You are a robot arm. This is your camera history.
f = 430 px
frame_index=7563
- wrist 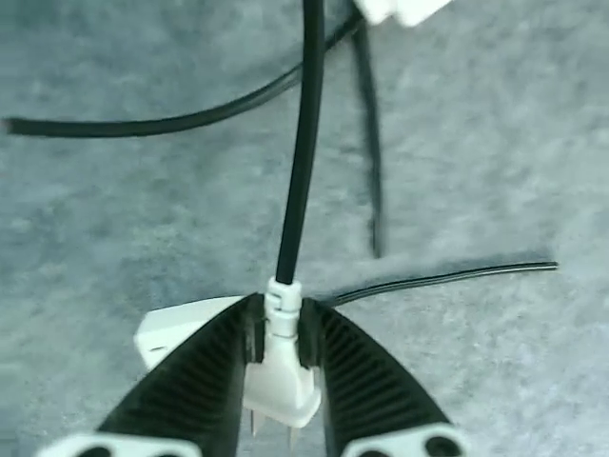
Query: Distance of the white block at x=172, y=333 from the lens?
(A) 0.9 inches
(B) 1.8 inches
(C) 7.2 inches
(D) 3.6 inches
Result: (C) 7.2 inches
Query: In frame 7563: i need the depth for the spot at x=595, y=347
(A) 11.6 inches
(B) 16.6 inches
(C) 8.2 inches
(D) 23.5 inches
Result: (C) 8.2 inches
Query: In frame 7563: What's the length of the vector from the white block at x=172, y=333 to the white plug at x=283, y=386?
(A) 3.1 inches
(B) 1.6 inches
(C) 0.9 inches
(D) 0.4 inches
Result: (A) 3.1 inches
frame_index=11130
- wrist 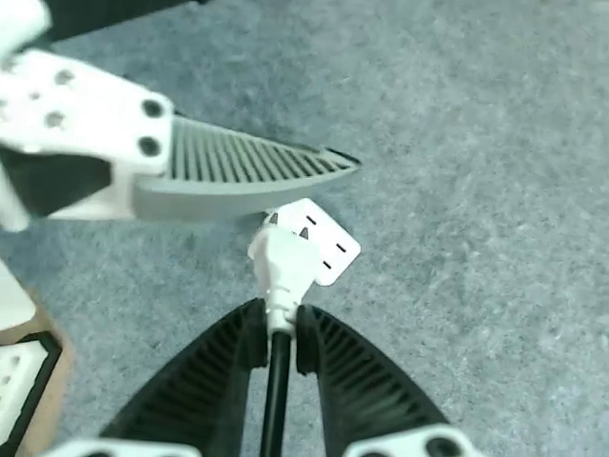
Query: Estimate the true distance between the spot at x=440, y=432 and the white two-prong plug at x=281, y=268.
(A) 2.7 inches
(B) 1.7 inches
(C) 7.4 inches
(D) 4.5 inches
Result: (A) 2.7 inches
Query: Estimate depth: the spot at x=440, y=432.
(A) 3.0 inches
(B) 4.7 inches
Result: (A) 3.0 inches
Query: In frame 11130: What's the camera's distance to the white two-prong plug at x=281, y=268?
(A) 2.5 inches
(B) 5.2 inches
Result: (B) 5.2 inches
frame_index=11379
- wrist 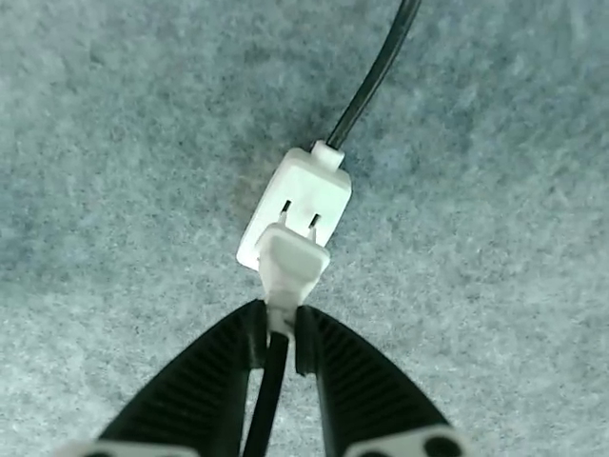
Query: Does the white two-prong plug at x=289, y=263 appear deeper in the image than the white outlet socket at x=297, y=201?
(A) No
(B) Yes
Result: (A) No
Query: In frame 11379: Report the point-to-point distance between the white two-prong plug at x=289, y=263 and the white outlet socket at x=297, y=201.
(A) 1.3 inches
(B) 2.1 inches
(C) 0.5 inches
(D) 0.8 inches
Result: (A) 1.3 inches
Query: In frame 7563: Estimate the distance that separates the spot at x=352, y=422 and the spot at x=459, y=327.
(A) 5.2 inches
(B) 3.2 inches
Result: (A) 5.2 inches
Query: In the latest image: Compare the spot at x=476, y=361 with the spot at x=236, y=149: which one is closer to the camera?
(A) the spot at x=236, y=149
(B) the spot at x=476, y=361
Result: (A) the spot at x=236, y=149
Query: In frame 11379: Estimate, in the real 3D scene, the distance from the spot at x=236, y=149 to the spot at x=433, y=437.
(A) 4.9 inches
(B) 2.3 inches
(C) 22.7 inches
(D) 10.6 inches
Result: (A) 4.9 inches
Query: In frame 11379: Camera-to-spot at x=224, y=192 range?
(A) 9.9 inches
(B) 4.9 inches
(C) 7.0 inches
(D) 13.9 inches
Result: (C) 7.0 inches
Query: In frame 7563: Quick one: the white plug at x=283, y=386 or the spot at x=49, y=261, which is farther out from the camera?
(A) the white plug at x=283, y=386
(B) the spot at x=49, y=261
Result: (B) the spot at x=49, y=261
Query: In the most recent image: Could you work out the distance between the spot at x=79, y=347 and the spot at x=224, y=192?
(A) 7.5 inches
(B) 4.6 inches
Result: (B) 4.6 inches
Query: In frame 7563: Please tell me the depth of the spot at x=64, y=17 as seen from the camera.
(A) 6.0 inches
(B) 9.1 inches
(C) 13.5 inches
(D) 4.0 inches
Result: (A) 6.0 inches
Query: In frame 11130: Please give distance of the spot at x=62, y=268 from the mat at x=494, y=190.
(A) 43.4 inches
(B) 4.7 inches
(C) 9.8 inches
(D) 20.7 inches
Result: (C) 9.8 inches
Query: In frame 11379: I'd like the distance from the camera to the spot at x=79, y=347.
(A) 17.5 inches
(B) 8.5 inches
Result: (B) 8.5 inches
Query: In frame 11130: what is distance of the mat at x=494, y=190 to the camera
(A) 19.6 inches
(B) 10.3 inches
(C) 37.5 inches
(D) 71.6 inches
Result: (B) 10.3 inches
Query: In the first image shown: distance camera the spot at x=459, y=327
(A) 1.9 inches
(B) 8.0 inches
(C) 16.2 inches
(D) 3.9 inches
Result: (B) 8.0 inches
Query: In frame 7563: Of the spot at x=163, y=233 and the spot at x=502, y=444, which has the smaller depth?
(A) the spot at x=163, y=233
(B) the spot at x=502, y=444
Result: (A) the spot at x=163, y=233
